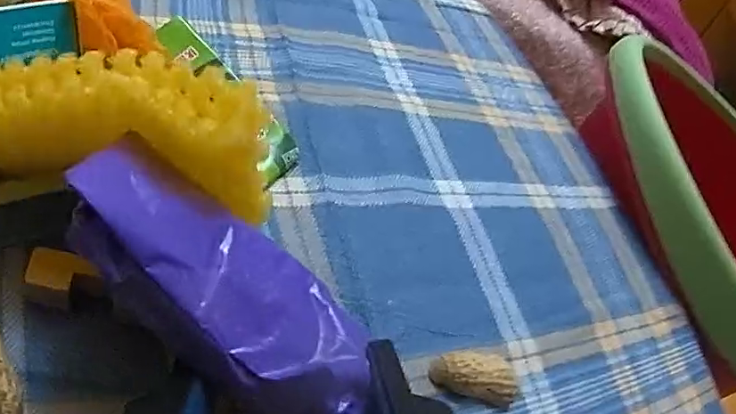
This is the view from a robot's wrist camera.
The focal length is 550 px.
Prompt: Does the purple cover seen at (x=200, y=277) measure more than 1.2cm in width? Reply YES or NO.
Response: YES

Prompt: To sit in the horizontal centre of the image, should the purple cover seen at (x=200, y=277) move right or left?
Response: right

